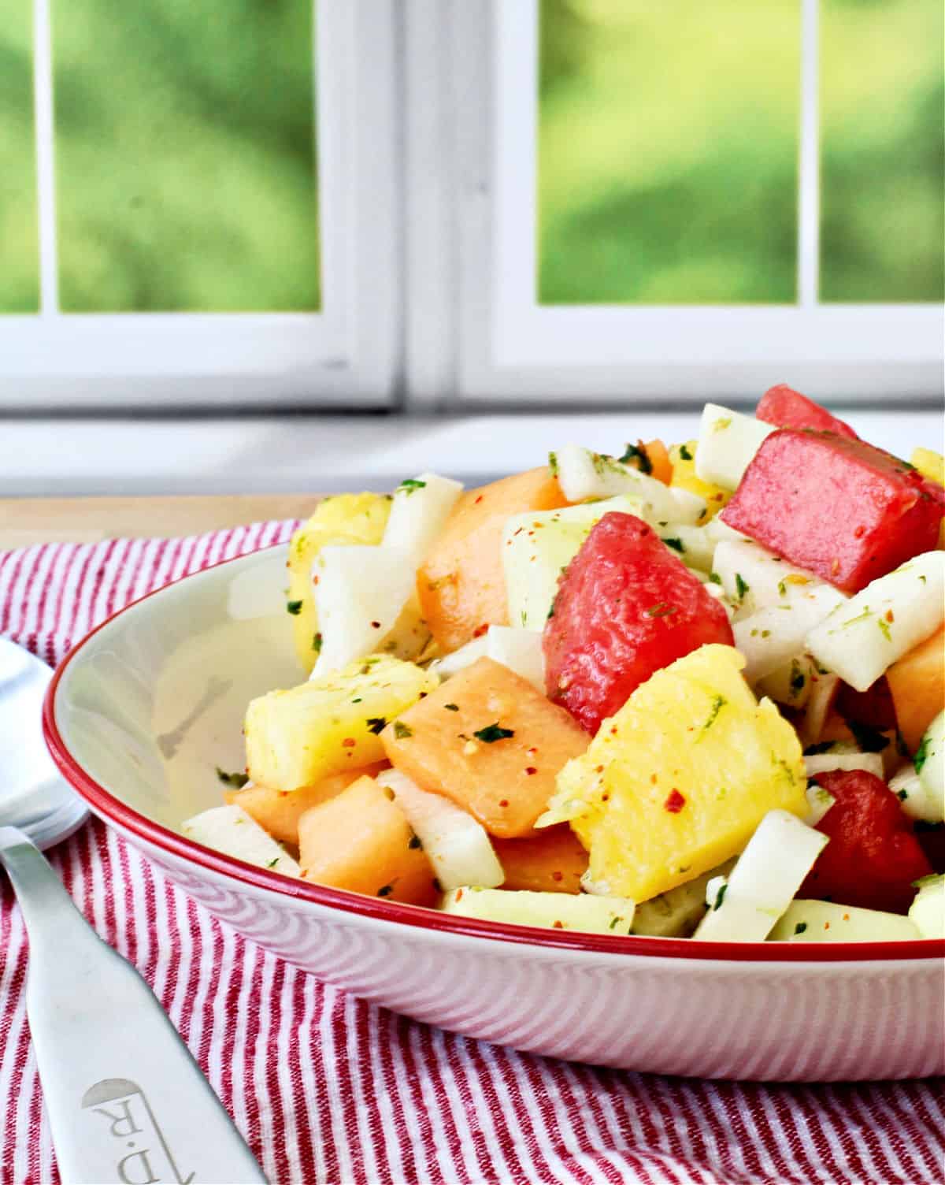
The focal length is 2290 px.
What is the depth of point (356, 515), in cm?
41.0
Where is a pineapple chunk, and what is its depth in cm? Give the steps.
Pixel: (679, 776)
Endpoints: (589, 869), (768, 700)
Size in pixels = √((768 − 589)² + (869 − 700)²) = 246 px
True size ≈ 3.3 cm
Distance from the camera = focal length × true size ÷ size in pixels = 2290 × 3.3 ÷ 246 = 30.7 cm
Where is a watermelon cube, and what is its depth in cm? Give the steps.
Pixel: (623, 618)
Endpoints: (568, 710), (665, 547)
Size in pixels = √((665 − 568)² + (710 − 547)²) = 190 px
True size ≈ 2.7 cm
Distance from the camera = focal length × true size ÷ size in pixels = 2290 × 2.7 ÷ 190 = 32.5 cm
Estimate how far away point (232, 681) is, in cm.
41.4
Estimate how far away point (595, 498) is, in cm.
38.1
